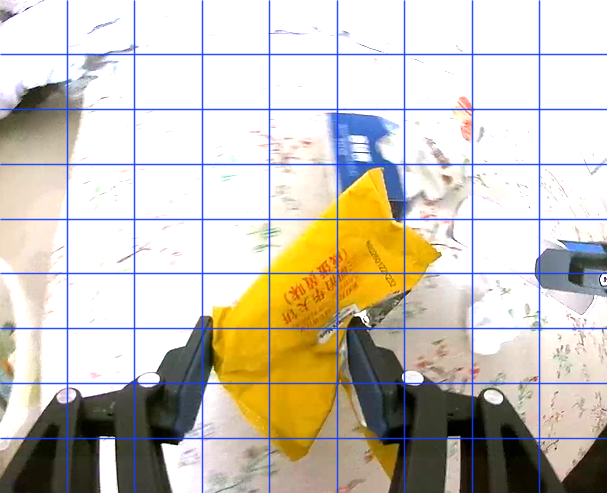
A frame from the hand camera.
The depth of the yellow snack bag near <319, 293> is 11.4 cm.
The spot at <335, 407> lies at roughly 14.3 cm from the camera.
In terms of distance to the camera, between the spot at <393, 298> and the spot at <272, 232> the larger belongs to the spot at <272, 232>.
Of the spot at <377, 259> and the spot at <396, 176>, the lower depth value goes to the spot at <377, 259>.
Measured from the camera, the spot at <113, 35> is 28.4 cm away.
